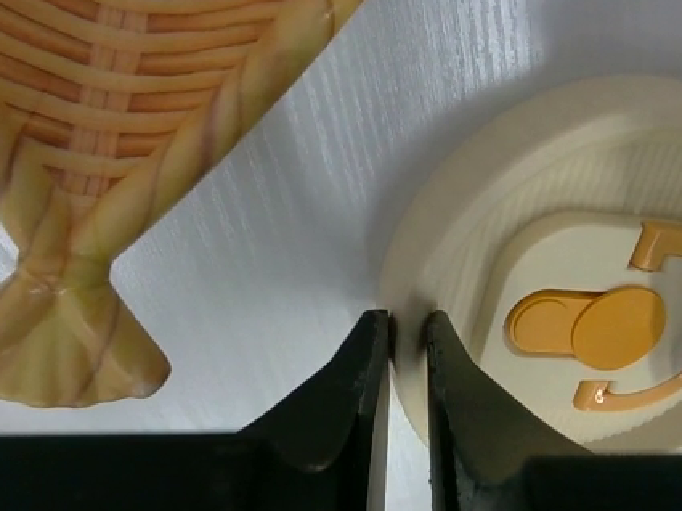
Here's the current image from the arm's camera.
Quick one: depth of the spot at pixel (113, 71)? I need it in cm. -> Around 9.5 cm.
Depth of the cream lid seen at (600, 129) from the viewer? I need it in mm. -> I'd estimate 126 mm.
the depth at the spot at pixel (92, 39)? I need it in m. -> Close to 0.095 m.
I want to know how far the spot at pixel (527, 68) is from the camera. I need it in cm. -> Estimated at 13.3 cm.
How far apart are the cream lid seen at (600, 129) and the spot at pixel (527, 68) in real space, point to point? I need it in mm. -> Roughly 21 mm in a straight line.
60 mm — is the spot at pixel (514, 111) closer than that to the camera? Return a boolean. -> False
